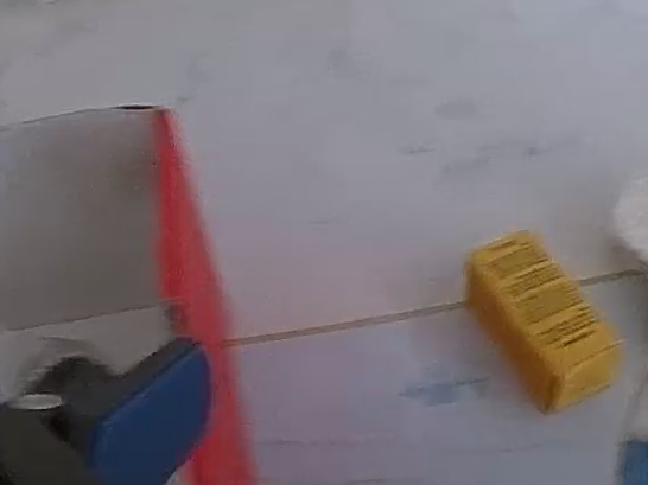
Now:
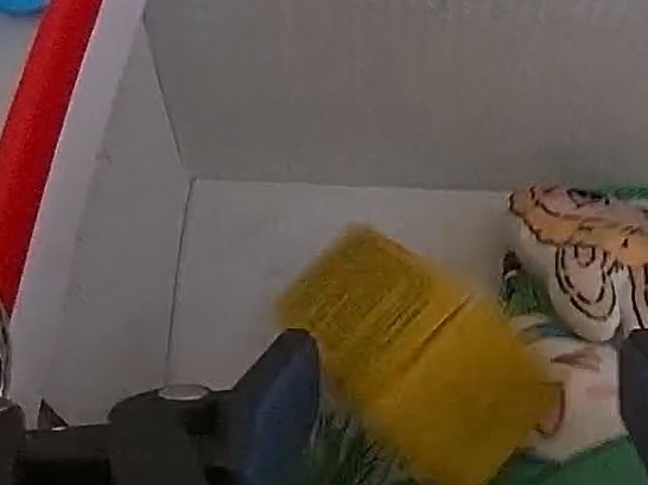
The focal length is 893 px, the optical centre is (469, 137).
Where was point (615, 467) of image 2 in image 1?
out of view
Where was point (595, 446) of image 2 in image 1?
out of view
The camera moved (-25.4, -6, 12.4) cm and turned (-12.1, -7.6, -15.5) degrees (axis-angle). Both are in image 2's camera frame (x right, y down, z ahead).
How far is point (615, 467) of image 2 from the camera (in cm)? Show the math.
In image 1: out of view, so can't triangulate
Estimated depth ≈ 17.3 cm
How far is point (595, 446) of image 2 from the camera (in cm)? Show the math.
In image 1: out of view, so can't triangulate
Estimated depth ≈ 17.5 cm
